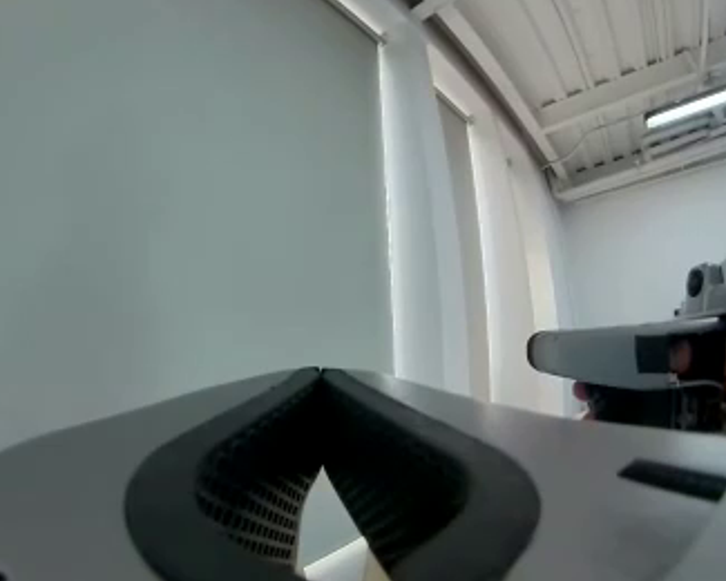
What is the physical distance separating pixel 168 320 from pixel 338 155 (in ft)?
2.616

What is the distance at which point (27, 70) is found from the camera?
15.54 inches

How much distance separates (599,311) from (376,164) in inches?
131.61

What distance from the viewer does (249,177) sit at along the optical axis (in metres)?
0.841

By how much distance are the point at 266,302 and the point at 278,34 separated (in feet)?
3.046

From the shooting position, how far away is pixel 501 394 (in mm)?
1968

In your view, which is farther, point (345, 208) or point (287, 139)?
point (345, 208)

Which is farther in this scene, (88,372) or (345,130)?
(345,130)

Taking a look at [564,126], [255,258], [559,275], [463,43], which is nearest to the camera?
[255,258]

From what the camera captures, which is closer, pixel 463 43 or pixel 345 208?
pixel 345 208

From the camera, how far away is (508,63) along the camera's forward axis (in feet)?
6.545

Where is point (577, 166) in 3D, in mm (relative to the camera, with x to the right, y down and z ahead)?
(2551, -1312, 3470)

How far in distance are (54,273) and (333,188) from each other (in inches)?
33.24

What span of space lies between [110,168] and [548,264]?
2.824 meters

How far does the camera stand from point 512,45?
182.9 cm

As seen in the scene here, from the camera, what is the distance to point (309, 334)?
3.218 feet

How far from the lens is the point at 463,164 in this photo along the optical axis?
201.1cm

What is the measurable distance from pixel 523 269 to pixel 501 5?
1625mm

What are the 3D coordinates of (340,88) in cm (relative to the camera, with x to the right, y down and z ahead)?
(-7.6, -79.5, 116.8)

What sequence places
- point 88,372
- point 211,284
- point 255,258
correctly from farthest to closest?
point 255,258 > point 211,284 > point 88,372

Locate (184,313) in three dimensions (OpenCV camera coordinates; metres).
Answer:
(-0.393, 0.066, 0.701)

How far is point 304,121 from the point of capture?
3.322ft

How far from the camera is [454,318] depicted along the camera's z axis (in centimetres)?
127.0
